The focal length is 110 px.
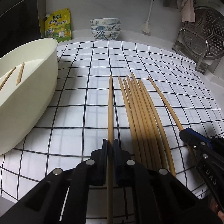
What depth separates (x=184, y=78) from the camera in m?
0.258

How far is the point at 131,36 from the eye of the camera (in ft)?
1.354

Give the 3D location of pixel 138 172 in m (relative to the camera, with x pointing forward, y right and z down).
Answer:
(0.064, 0.019, 0.043)

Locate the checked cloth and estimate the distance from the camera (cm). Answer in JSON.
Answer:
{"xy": [144, 69], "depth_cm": 24.8}

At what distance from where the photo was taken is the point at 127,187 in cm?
9.8

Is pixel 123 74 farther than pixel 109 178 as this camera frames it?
Yes

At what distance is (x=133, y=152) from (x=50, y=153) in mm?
108

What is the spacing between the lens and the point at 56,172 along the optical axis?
6.0 centimetres

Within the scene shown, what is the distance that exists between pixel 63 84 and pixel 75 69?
5.6 centimetres

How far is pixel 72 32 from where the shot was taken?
0.365 metres

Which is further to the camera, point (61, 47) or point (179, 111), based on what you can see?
point (61, 47)

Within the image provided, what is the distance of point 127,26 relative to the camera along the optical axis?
1.234ft

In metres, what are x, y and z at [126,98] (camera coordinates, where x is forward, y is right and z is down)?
(0.176, 0.025, -0.023)

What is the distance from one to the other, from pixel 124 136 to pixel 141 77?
0.489 ft

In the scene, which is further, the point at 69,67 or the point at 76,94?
the point at 69,67

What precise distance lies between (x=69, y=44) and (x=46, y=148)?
0.335m

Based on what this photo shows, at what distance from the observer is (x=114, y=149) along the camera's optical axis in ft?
0.312

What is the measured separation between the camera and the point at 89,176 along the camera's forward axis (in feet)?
0.207
